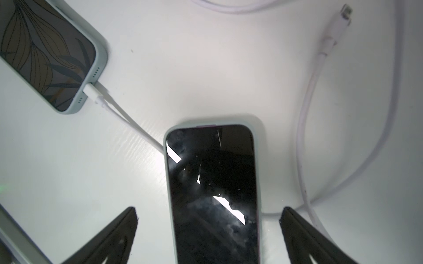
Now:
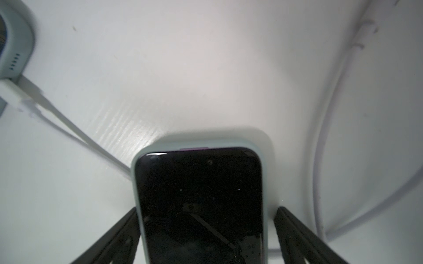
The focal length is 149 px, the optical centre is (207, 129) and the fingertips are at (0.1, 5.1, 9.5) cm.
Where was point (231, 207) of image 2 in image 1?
[232, 171]
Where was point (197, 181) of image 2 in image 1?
[208, 150]
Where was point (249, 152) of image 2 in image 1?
[244, 127]
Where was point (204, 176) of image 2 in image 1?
[213, 146]
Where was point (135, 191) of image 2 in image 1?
[165, 158]
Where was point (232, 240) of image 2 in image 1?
[234, 199]
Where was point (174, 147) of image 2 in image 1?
[193, 125]
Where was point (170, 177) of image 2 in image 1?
[189, 147]
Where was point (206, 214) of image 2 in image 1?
[214, 175]
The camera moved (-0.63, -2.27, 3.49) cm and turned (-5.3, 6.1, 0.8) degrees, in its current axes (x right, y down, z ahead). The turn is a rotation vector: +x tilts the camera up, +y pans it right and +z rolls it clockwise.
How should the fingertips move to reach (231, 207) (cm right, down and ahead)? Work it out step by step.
Same point in image 1: (232, 171)
Lens distortion: small
Corrected for the turn = (232, 171) rotated by (5.3, -6.1, -0.8) degrees = (216, 156)
Parallax in y = 156 - 207 = -51 px
Pixels from centre = 156 - 129 = 27 px
Depth = (focal length · move down - pixels from centre · move ahead) / parallax = (149 · (-2.27) - 27 · 3.49) / (-51) = (-338.23 - 94.23) / (-51) = -432.46 / (-51) = 8.5 cm
Right of the camera ≈ 1.4 cm
Down from the camera ≈ 4.1 cm
Offset = (right, down, depth) - fingertips = (1.4, 4.1, 8.5) - (0.1, 5.1, 9.5) = (1.3, -1.0, -1.0) cm
Would the fingertips close on that exact spot? maybe
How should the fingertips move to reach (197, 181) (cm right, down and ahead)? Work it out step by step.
Same point in image 1: (208, 150)
Lens distortion: small
Corrected for the turn = (208, 150) rotated by (5.3, -6.1, -0.8) degrees = (192, 136)
Parallax in y = 136 - 181 = -45 px
Pixels from centre = 136 - 129 = 7 px
Depth = (focal length · move down - pixels from centre · move ahead) / parallax = (149 · (-2.27) - 7 · 3.49) / (-45) = (-338.23 - 24.43) / (-45) = -362.66 / (-45) = 8.1 cm
Right of the camera ≈ -0.6 cm
Down from the camera ≈ 2.6 cm
Offset = (right, down, depth) - fingertips = (-0.6, 2.6, 8.1) - (0.1, 5.1, 9.5) = (-0.7, -2.5, -1.4) cm
Would the fingertips close on that exact spot? no
